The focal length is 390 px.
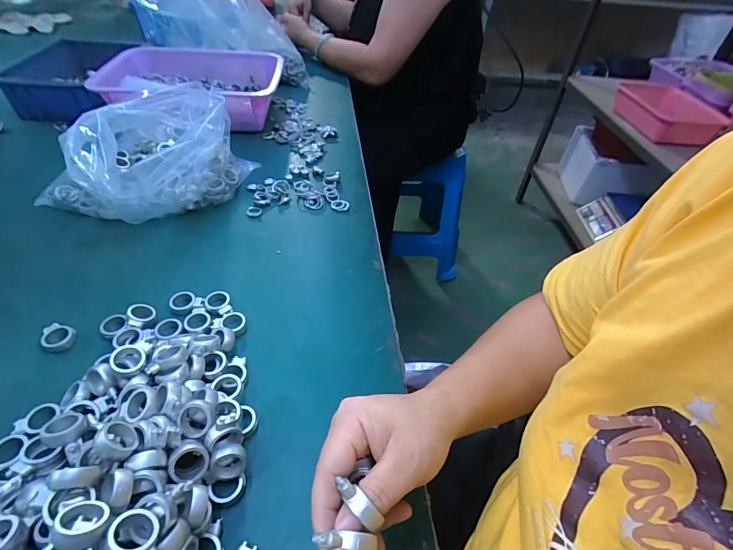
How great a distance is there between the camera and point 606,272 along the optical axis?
10.70 inches

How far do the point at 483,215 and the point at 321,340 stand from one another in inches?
57.85

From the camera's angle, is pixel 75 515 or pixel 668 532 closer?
pixel 668 532

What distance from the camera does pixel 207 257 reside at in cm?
47.0

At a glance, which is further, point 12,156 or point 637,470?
point 12,156

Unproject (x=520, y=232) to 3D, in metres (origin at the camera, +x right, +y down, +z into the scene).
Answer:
(0.659, -0.182, 1.658)

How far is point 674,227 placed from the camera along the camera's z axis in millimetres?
206

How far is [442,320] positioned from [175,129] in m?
1.021

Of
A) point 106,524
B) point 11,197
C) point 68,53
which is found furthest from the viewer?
point 68,53

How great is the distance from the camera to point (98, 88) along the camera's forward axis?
0.630m

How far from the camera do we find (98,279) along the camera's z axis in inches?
17.45

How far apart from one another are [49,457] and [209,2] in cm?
85.5

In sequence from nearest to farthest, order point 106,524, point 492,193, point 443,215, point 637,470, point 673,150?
point 637,470, point 106,524, point 673,150, point 443,215, point 492,193

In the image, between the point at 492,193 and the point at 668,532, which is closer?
the point at 668,532

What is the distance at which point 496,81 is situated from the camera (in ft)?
6.876

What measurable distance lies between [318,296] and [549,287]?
24.1 centimetres

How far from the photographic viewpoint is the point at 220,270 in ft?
1.489

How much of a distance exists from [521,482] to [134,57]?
969 mm

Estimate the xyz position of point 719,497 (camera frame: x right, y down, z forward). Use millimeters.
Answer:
(143, 90, 157)

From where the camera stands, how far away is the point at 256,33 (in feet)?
2.722

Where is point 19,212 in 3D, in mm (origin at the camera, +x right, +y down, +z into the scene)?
(-460, -83, 514)

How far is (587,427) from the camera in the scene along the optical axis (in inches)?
8.53

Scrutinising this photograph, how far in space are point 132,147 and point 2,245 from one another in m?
0.208
